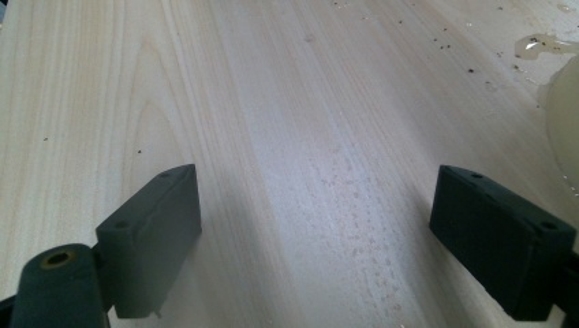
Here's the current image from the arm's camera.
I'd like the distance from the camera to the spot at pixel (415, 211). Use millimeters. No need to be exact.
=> The depth at the spot at pixel (415, 211) is 104 mm.
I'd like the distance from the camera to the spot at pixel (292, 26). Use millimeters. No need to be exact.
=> The depth at the spot at pixel (292, 26) is 153 mm.
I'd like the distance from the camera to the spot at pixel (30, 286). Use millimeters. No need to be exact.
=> The depth at the spot at pixel (30, 286) is 47 mm.
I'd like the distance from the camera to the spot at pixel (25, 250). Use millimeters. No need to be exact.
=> The depth at the spot at pixel (25, 250) is 98 mm.
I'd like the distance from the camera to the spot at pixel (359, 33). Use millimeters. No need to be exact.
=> The depth at the spot at pixel (359, 33) is 150 mm.
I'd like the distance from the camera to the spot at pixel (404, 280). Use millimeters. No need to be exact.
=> The depth at the spot at pixel (404, 280) is 93 mm.
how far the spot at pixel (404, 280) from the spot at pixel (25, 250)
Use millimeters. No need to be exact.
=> The actual distance between the spot at pixel (404, 280) and the spot at pixel (25, 250) is close to 125 mm.
